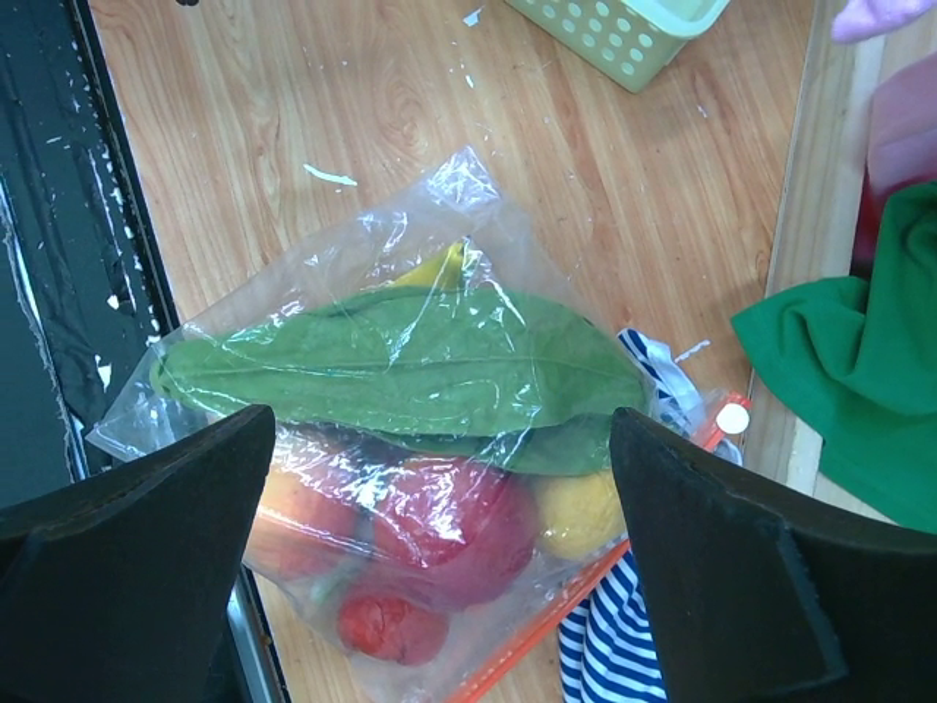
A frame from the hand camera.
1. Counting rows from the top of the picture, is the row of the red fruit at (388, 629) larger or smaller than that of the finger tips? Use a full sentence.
The row number is larger for the red fruit at (388, 629).
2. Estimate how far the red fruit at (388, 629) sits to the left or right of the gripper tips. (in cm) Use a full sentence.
To be in line with the red fruit at (388, 629), the fingertips should slide 3.0cm to the left.
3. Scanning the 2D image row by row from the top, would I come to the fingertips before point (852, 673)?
Yes.
